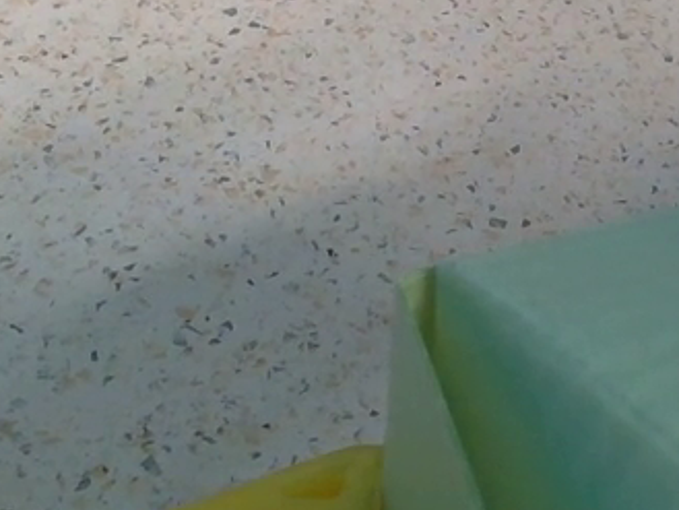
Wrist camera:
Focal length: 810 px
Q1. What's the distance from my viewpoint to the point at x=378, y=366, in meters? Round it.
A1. Roughly 0.18 meters.

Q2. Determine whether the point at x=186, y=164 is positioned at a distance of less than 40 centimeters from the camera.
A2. Yes

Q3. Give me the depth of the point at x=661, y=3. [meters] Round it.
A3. 0.28 meters, roughly.

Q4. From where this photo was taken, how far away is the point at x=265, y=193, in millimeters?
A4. That's 206 millimeters.

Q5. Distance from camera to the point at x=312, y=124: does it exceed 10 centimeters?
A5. Yes

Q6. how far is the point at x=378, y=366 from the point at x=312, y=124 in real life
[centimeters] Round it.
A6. Roughly 7 centimeters in a straight line.

